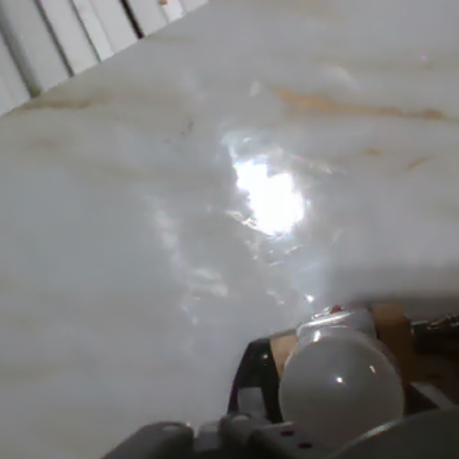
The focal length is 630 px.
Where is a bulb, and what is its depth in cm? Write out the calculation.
Location: (339, 381)
Endpoints: (280, 402), (388, 352)
Size in pixels = sqrt((388 - 280)**2 + (402 - 352)**2) = 119 px
Physical size ~ 4.4 cm
Distance = focal length * physical size / size in pixels = 630 * 4.4 / 119 = 23.3 cm
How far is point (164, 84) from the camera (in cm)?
36.6
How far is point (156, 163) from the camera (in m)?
0.37
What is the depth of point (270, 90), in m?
0.36
